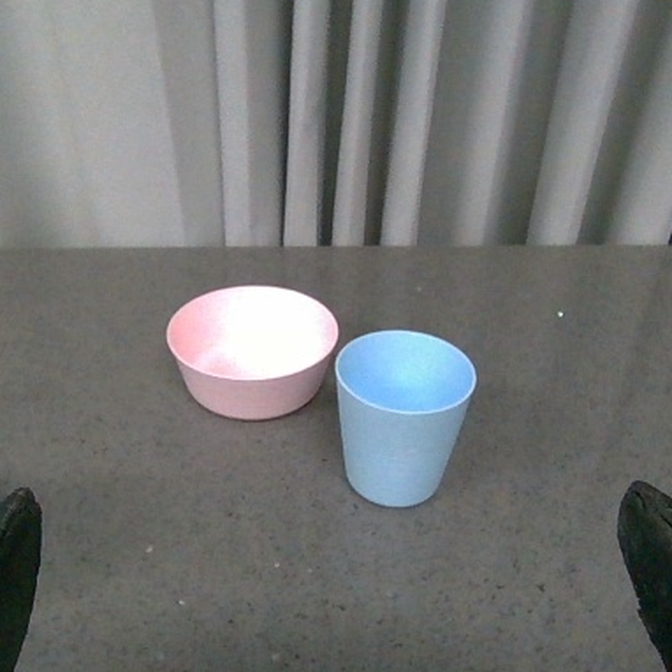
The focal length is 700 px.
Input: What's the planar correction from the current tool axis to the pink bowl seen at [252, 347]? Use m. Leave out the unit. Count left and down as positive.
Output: (+0.023, +0.203)
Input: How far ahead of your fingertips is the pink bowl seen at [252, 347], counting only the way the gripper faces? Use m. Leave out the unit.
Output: 0.397
